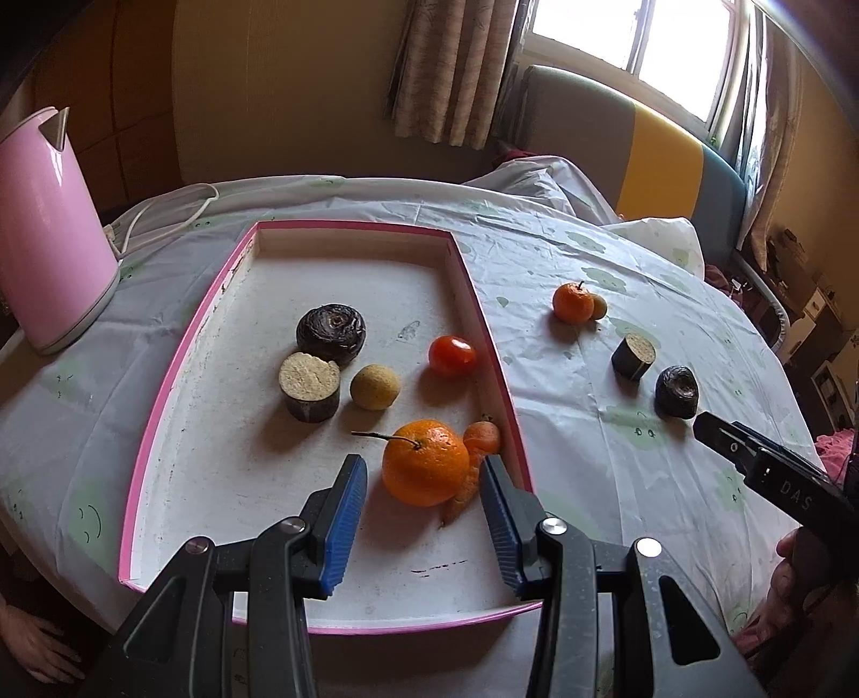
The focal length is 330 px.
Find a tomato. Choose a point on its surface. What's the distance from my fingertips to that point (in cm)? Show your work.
Where the fingertips would meet: at (421, 460), depth ≈ 13.1 cm
Tomato: at (451, 355), depth ≈ 19.3 cm
Ahead = object depth - fingertip depth = 19.3 - 13.1 = 6.2 cm
Right of the fingertips ≈ 1.7 cm
Down from the fingertips ≈ -4.6 cm
Distance = sqrt(ahead^2 + right^2 + down^2) = sqrt(6.2^2 + 1.7^2 + (-4.6)^2) = 7.9 cm
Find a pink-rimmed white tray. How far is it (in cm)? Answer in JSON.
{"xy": [225, 464], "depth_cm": 14.7}
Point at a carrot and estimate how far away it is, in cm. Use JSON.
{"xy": [481, 437], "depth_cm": 16.3}
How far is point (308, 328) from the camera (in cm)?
18.4
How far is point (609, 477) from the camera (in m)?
0.179
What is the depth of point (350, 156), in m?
1.045
